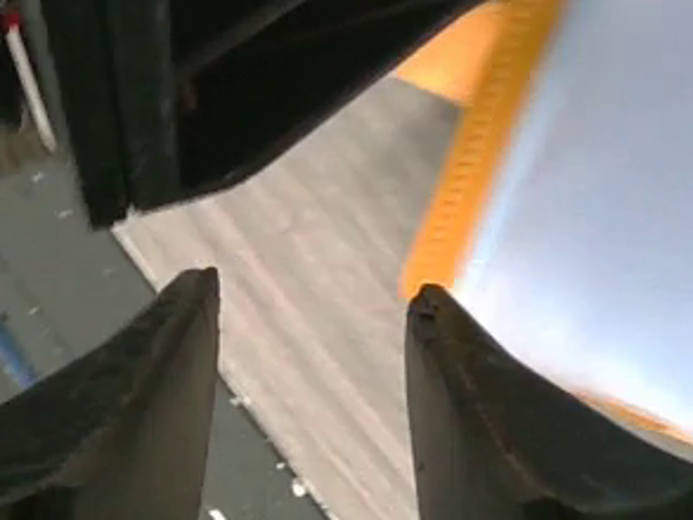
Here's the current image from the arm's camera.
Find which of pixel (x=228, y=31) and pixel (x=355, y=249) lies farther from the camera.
pixel (x=355, y=249)
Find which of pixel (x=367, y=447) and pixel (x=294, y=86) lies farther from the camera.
pixel (x=367, y=447)
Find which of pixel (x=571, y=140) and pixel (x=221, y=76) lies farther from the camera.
pixel (x=571, y=140)
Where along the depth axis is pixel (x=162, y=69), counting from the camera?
0.079 m
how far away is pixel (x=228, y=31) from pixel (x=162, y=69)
0.011 m
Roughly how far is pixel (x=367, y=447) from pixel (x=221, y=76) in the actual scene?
0.131 m
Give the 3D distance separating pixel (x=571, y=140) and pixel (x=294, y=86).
0.069 m
